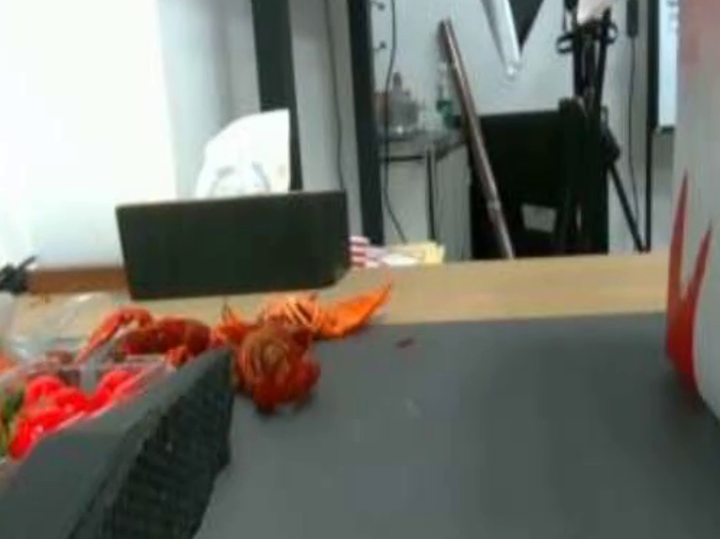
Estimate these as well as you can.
Input: Which one is closer up, the surface at x=148, y=231 or the surface at x=600, y=279?
Output: The surface at x=600, y=279
Input: Which one is closer up, the surface at x=343, y=81 or the surface at x=65, y=405?
Output: The surface at x=65, y=405
Input: Which one is closer up, the surface at x=311, y=59 or the surface at x=9, y=181?
Output: The surface at x=9, y=181
Input: Distance between the surface at x=9, y=181 and the surface at x=522, y=351 please
Output: Approx. 72.5cm
Input: The surface at x=522, y=351 is less than 30cm from camera, true? Reply YES or NO.
Output: NO
Input: Could you work out the distance between the surface at x=148, y=231 and the surface at x=65, y=405?
Output: Approx. 40.5cm
